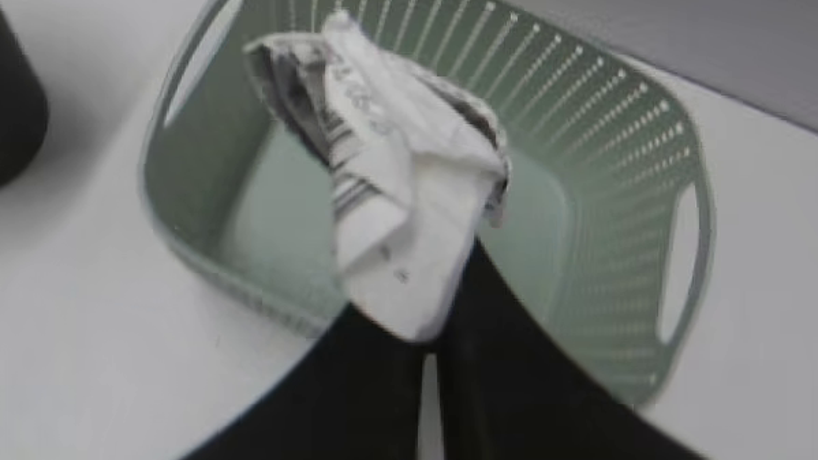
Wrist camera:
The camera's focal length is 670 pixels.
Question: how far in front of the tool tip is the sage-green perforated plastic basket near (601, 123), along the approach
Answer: 19.6 cm along the approach axis.

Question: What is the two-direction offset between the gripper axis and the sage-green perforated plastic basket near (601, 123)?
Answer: The in-plane displacement from the gripper axis to the sage-green perforated plastic basket near (601, 123) amounts to 8.5 cm right and 5.4 cm down.

